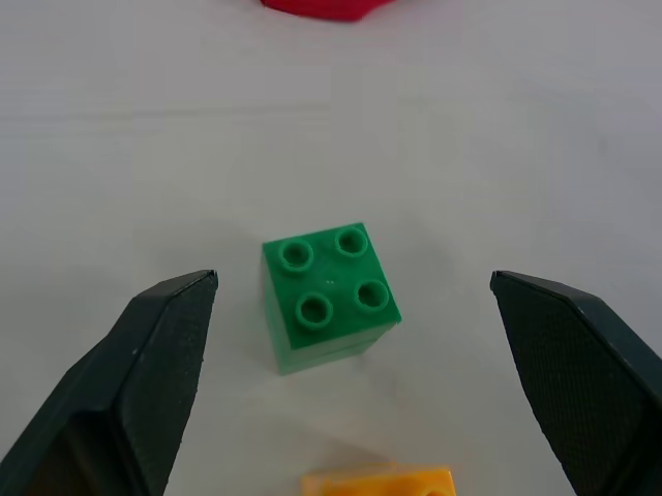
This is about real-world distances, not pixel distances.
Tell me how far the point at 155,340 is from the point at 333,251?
0.060m

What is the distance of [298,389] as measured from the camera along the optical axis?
0.412 feet

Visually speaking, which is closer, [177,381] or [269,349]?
[177,381]

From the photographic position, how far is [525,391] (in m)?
0.086

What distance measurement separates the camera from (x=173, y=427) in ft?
0.230

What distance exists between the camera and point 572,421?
0.070 meters

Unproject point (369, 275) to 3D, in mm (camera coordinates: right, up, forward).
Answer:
(11, -7, 114)

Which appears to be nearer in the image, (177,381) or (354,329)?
(177,381)

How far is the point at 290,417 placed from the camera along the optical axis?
4.77 inches

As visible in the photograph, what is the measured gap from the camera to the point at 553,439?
75 millimetres

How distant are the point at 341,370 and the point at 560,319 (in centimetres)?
7.2

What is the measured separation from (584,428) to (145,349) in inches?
2.87

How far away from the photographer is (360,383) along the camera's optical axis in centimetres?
12.9

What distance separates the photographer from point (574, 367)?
0.232 ft

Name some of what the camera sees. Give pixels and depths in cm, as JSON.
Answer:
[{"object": "green cube", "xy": [329, 290], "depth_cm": 11.0}]

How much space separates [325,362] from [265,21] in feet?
0.607

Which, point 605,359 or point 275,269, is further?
point 275,269

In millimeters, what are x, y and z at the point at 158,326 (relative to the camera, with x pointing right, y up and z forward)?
(-29, -13, 67)
